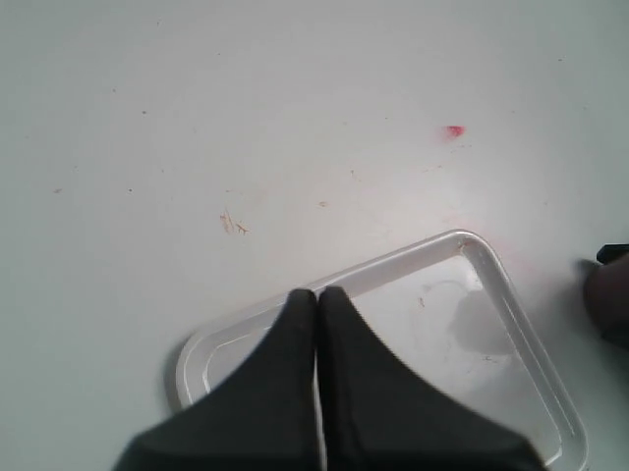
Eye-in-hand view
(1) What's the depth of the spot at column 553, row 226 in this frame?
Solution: From where the picture was taken, the spot at column 553, row 226 is about 44.9 cm away.
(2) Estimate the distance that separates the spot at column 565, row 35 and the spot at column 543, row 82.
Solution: Straight-line distance, the spot at column 565, row 35 to the spot at column 543, row 82: 8.9 cm.
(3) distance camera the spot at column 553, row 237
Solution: The distance between the lens and the spot at column 553, row 237 is 44.3 cm.
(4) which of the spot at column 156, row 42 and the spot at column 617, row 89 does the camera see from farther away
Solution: Out of the spot at column 156, row 42 and the spot at column 617, row 89, the one further from the camera is the spot at column 617, row 89.
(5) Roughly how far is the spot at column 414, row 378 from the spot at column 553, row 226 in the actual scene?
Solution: The segment joining the spot at column 414, row 378 and the spot at column 553, row 226 has a length of 42.6 cm.
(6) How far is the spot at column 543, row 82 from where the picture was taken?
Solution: Seen from the camera, the spot at column 543, row 82 lies at a depth of 52.3 cm.
